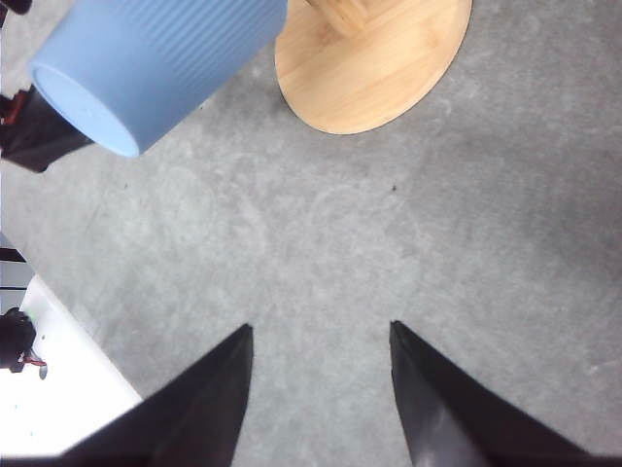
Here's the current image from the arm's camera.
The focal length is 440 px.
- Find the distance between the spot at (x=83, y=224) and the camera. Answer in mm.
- 492mm.
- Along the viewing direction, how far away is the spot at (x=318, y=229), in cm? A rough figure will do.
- 32cm.
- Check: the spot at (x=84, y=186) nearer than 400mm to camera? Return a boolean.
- False
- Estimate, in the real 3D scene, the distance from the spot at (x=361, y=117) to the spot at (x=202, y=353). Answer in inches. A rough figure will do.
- 9in.
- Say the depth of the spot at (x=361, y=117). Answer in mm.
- 300mm.
